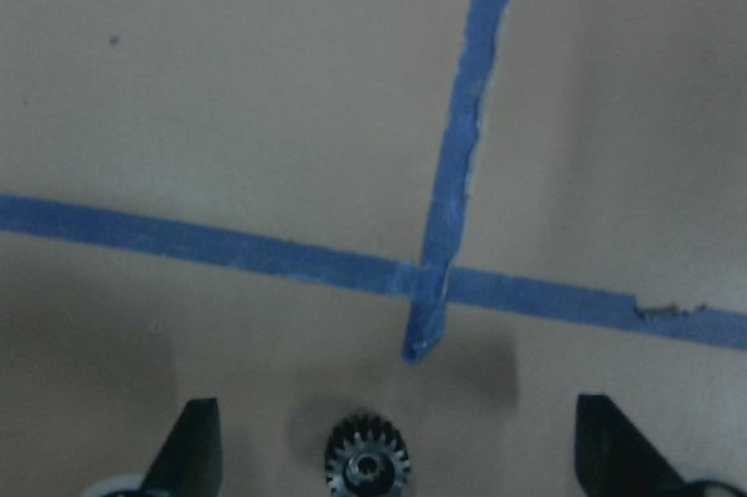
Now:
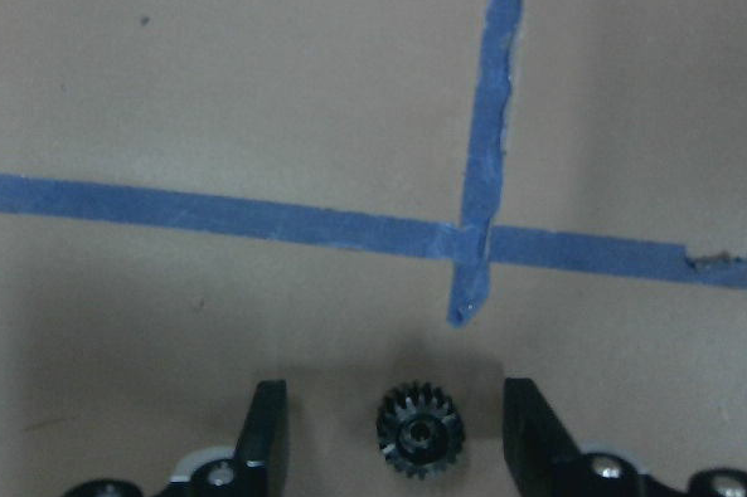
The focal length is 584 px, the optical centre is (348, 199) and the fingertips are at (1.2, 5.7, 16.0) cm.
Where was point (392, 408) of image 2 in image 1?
[341, 441]
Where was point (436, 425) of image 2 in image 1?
[383, 461]
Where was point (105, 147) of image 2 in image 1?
[65, 166]
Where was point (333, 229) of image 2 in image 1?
[293, 261]
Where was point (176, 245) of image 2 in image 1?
[134, 268]
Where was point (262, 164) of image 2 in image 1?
[226, 192]
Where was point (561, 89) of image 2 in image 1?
[527, 139]
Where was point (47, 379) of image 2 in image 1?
out of view
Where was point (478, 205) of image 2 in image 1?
[438, 246]
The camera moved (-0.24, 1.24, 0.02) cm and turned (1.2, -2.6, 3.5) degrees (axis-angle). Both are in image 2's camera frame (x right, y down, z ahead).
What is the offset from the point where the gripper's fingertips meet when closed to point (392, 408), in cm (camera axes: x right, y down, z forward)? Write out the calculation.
In image 1: (341, 441)
Lens distortion: small
With the camera's turn undone = (341, 441) rotated by (-1.2, 2.6, -3.5) degrees = (383, 455)
Shift in y = 455 − 408 = 47 px
Pixels from centre = 455 − 199 = 256 px
Depth = (focal length × move down − pixels from centre × move ahead) / shift = (584 × 1.24 − 256 × 0.02) / 47 = (724.16 − 5.12) / 47 = 719.04 / 47 = 15.3 cm
Right of the camera = (x − centre x) × depth / focal length = (392 − 348) × 15.3 / 584 = 1.2 cm
Down from the camera = (y − centre y) × depth / focal length = (408 − 199) × 15.3 / 584 = 5.5 cm
Offset = (right, down, depth) − fingertips = (1.2, 5.5, 15.3) − (1.2, 5.7, 16.0) = (0.0, -0.2, -0.7) cm
Is that point where the fingertips would close? yes
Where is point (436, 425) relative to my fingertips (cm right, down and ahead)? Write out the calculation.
In image 1: (383, 461)
Lens distortion: small
With the camera's turn undone = (383, 461) rotated by (-1.2, 2.6, -3.5) degrees = (427, 474)
Shift in y = 474 − 425 = 49 px
Pixels from centre = 474 − 199 = 275 px
Depth = (focal length × move down − pixels from centre × move ahead) / shift = (584 × 1.24 − 275 × 0.02) / 49 = (724.16 − 5.5) / 49 = 718.66 / 49 = 14.7 cm
Right of the camera = (x − centre x) × depth / focal length = (436 − 348) × 14.7 / 584 = 2.2 cm
Down from the camera = (y − centre y) × depth / focal length = (425 − 199) × 14.7 / 584 = 5.7 cm
Offset = (right, down, depth) − fingertips = (2.2, 5.7, 14.7) − (1.2, 5.7, 16.0) = (1.0, 0.0, -1.3) cm
Is that point where the fingertips would close? yes
